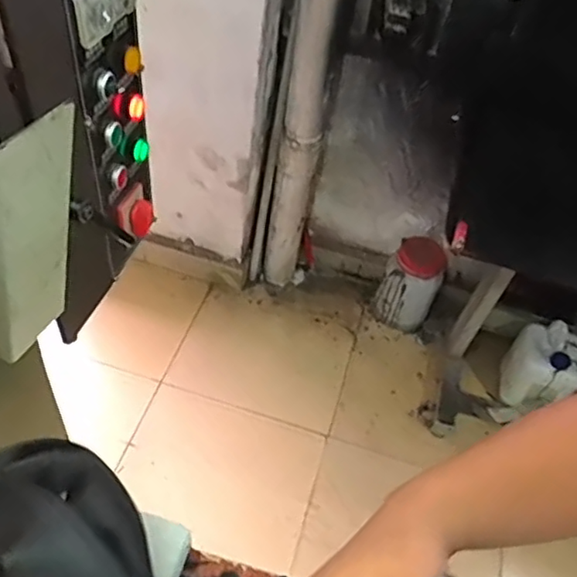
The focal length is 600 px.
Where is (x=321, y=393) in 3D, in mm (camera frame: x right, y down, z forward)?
(95, 304, 1748)

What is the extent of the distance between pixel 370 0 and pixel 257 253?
82.8 cm

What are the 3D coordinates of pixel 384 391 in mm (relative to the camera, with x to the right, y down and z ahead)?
(283, 306, 1784)

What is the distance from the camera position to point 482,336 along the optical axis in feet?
6.006

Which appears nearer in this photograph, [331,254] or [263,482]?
[263,482]

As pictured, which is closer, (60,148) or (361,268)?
(60,148)

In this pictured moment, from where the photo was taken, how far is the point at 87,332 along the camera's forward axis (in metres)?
1.824

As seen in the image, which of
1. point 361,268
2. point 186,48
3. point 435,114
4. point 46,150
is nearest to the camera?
point 46,150

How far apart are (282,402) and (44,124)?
4.399ft

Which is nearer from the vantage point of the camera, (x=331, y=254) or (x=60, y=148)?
(x=60, y=148)

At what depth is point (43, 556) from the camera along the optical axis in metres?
0.310

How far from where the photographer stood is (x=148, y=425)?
1628 mm

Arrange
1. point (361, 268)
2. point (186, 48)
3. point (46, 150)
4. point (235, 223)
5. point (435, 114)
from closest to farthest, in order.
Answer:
point (46, 150) → point (186, 48) → point (435, 114) → point (235, 223) → point (361, 268)

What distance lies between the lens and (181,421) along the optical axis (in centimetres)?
163.3

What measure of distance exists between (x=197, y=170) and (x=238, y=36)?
42.9cm

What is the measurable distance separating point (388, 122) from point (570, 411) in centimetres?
134.3

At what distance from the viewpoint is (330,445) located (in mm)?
1652

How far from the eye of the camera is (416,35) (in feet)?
4.626

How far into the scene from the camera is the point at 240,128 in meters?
1.535

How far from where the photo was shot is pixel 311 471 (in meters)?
1.614

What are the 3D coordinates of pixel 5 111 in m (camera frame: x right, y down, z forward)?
(-0.239, -0.149, 0.508)

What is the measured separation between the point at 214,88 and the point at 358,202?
1.919ft

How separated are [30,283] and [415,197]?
1.399 metres
